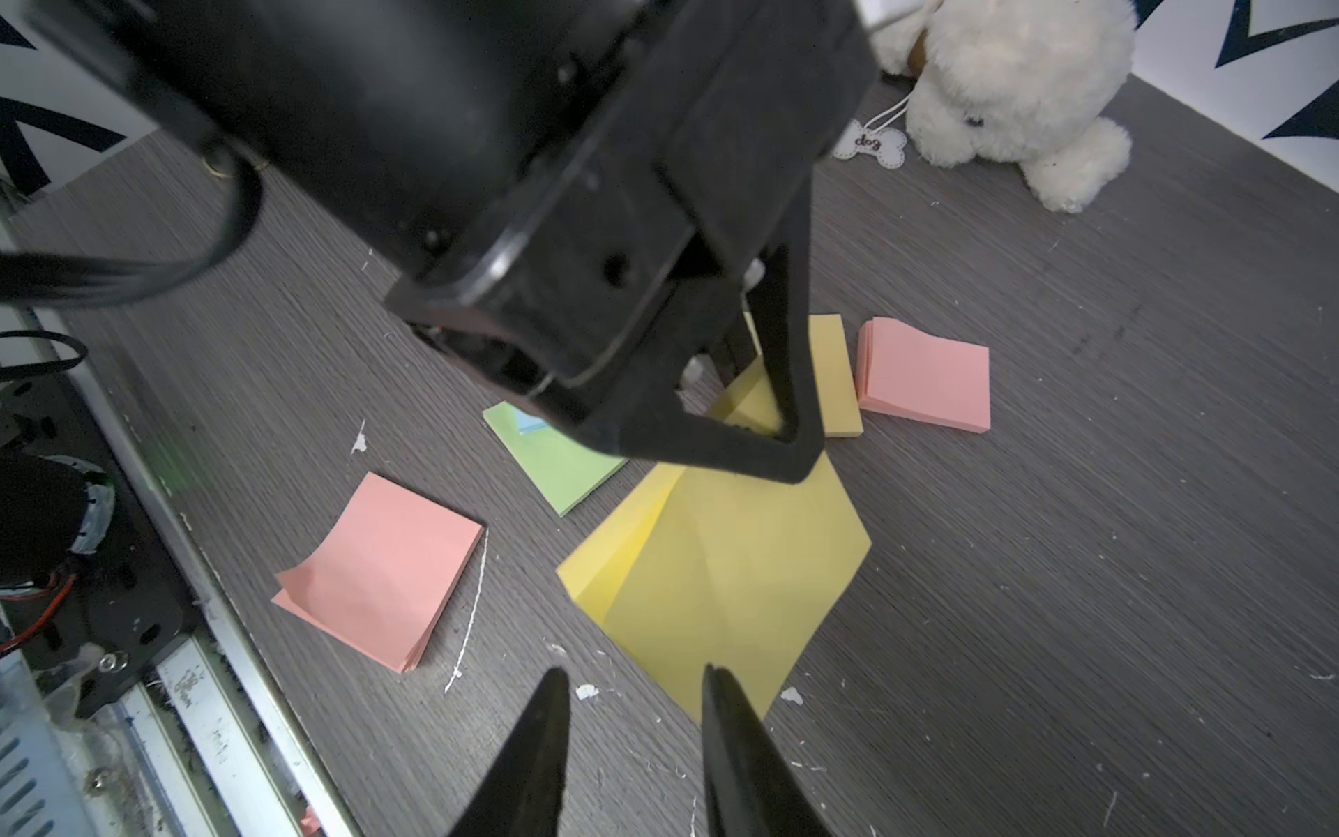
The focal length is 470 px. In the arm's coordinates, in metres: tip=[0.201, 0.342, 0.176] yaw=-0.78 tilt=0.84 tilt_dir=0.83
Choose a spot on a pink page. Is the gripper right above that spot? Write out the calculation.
Pink page: at (374, 585)
Where the gripper would land: (650, 680)
Offset right in the image ≈ -0.152 m
Offset up in the image ≈ 0.028 m
Image right, in the arm's axes = (cos(yaw), sin(yaw)) = (cos(-0.78), sin(-0.78)) = (0.711, -0.703)
Image up, in the arm's axes = (-sin(yaw), cos(yaw)) = (0.703, 0.711)
Move = offset right * image right + offset up * image up = -0.152 * (0.711, -0.703) + 0.028 * (0.703, 0.711) = (-0.088, 0.127) m
Target = tip + move = (0.201, 0.342) + (-0.088, 0.127) = (0.113, 0.469) m
Distance to move = sqrt((-0.088)^2 + 0.127^2) = 0.155 m
Lined up (within 0.02 m)? 0.155 >= 0.02, so no
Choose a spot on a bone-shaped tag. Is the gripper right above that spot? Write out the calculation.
Bone-shaped tag: at (881, 144)
Where the gripper would land: (650, 680)
Offset right in the image ≈ 0.163 m
Offset up in the image ≈ 0.322 m
Image right, in the arm's axes = (cos(yaw), sin(yaw)) = (cos(-0.78), sin(-0.78)) = (0.711, -0.703)
Image up, in the arm's axes = (-sin(yaw), cos(yaw)) = (0.703, 0.711)
Move = offset right * image right + offset up * image up = 0.163 * (0.711, -0.703) + 0.322 * (0.703, 0.711) = (0.342, 0.114) m
Target = tip + move = (0.201, 0.342) + (0.342, 0.114) = (0.543, 0.456) m
Distance to move = sqrt(0.342^2 + 0.114^2) = 0.360 m
Lined up (within 0.02 m)? 0.360 >= 0.02, so no
